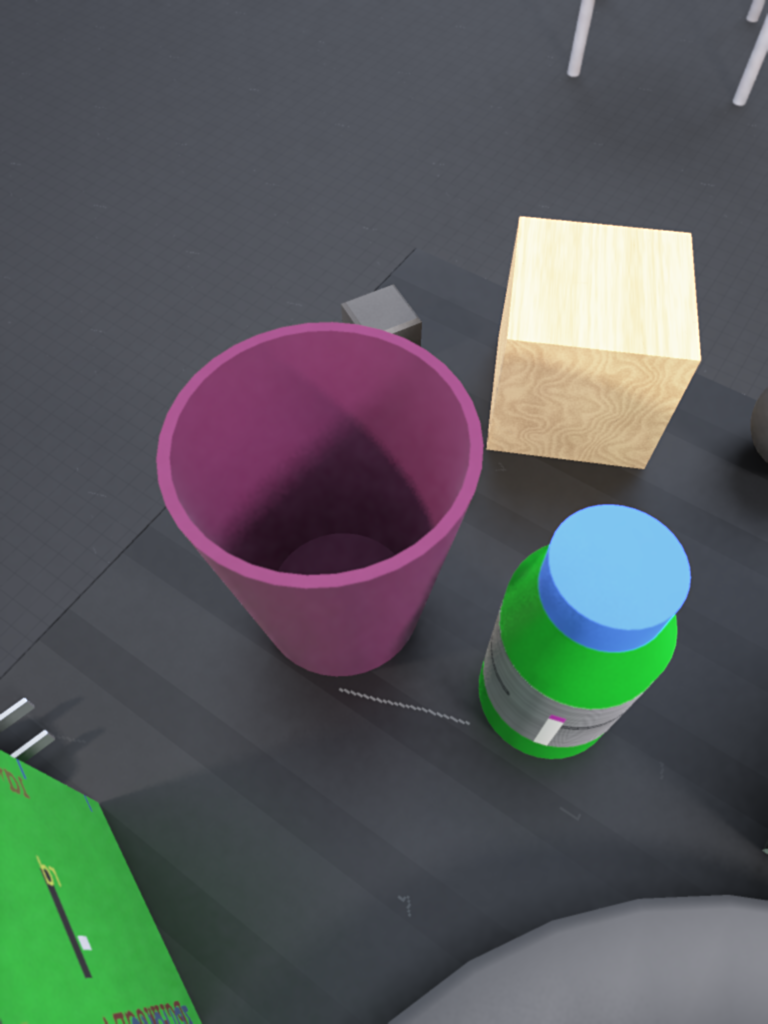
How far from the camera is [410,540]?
0.791 feet

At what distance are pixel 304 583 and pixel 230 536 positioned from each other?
0.063 m

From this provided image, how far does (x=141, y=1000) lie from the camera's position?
159 millimetres

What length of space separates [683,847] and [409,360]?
0.157 m

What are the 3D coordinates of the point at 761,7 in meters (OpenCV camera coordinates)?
(0.933, -1.247, 1.846)

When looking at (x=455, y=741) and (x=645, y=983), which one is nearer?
(x=645, y=983)

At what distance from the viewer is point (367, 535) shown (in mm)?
260

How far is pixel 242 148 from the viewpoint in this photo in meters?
1.618

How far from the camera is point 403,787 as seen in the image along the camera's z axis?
0.222 meters

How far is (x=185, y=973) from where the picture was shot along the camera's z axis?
19.8 centimetres

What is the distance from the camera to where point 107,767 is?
225 mm

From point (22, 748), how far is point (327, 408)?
132 mm

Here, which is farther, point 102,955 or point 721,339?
point 721,339

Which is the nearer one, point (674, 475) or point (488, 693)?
point (488, 693)

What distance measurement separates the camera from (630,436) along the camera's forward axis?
265 mm

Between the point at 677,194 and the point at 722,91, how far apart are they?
409 mm

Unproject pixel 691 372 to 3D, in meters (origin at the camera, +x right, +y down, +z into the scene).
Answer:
(0.096, -0.044, 0.234)

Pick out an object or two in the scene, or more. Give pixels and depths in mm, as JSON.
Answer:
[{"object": "cup", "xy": [324, 484], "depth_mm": 240}]
